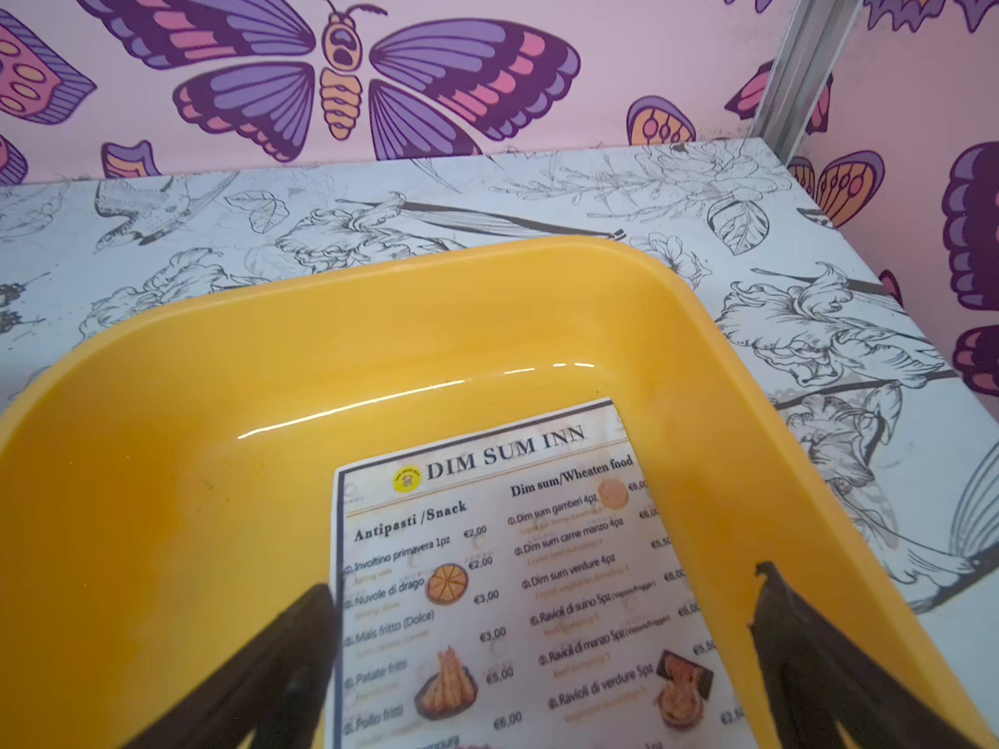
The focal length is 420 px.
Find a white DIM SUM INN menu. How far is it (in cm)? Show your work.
Position in the image: (526, 632)
Endpoints: (332, 575), (683, 575)
Apparent size = 683 − 332 = 351 px
True size ≈ 14.4 cm
Distance from the camera = focal length × true size / apparent size = 420 × 14.4 / 351 = 17.2 cm
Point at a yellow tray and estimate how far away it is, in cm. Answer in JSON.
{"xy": [141, 530], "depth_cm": 16.1}
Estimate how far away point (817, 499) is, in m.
0.127
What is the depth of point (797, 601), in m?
0.084
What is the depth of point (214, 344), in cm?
17.2
